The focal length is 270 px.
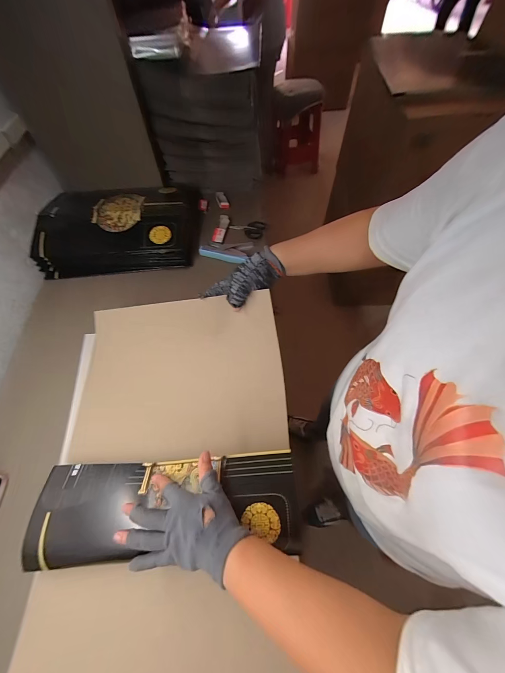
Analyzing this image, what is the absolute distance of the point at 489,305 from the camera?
189 millimetres

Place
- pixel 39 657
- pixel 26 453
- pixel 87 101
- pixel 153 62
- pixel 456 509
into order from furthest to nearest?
pixel 87 101
pixel 153 62
pixel 26 453
pixel 39 657
pixel 456 509

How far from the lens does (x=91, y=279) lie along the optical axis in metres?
0.705

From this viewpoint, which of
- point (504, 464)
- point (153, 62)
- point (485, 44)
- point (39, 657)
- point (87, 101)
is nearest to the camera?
point (504, 464)

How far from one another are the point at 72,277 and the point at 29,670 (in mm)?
726

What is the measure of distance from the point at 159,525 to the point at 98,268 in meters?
0.632

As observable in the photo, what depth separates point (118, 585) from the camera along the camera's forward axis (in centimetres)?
44.2

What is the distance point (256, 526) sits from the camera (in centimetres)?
37.2

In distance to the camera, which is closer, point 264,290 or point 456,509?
point 456,509

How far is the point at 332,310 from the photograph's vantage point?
4.719ft

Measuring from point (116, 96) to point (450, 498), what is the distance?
0.976 m

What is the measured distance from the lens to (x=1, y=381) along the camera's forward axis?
1.876ft

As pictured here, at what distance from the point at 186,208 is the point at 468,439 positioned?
78.9cm

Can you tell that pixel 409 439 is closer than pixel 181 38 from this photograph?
Yes

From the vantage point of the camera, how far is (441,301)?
22.2 centimetres

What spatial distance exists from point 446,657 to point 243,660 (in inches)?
13.45

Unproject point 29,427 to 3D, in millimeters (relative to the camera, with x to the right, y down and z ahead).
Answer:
(-477, 195, 571)

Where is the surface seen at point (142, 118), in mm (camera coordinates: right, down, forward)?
(-294, -584, 717)

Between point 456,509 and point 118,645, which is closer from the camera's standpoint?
point 456,509

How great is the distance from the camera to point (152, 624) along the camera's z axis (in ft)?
1.353

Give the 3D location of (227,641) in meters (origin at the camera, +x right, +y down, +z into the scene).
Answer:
(-0.037, 0.457, 0.401)

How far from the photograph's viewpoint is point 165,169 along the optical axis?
0.801 metres

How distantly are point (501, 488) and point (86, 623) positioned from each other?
1.900 feet
